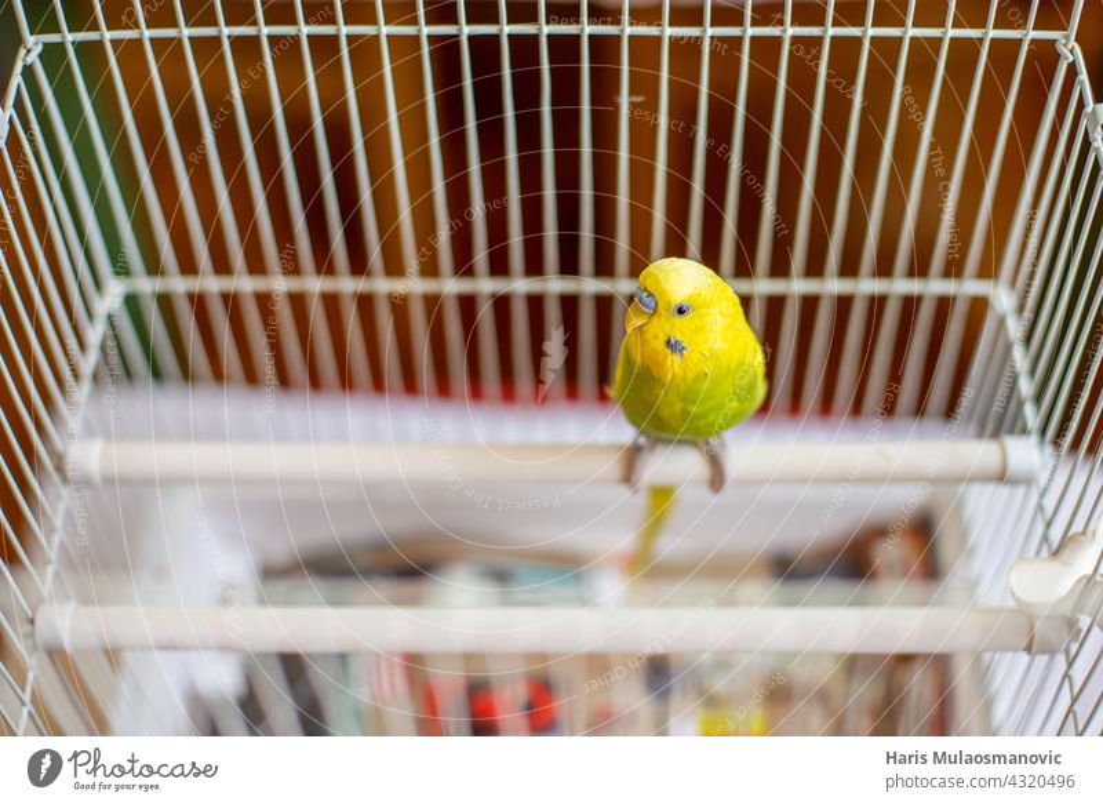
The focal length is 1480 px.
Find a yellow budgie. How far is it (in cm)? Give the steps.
Position in the image: (685, 371)
Edge pixels: (641, 567), (696, 264)
Apparent size = √((696 − 641)² + (567 − 264)²) = 308 px
Physical size ≈ 10.1 cm
Depth = focal length × physical size / apparent size = 1480 × 10.1 / 308 = 48.5 cm
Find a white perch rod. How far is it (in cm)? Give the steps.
Position in the image: (548, 629)
Edge pixels: (35, 629), (1069, 629)
Apparent size = 1069 − 35 = 1034 px
Physical size ≈ 35.4 cm
Depth = focal length × physical size / apparent size = 1480 × 35.4 / 1034 = 50.7 cm
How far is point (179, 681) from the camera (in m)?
0.699
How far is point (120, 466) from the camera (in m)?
0.536
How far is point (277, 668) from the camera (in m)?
0.728
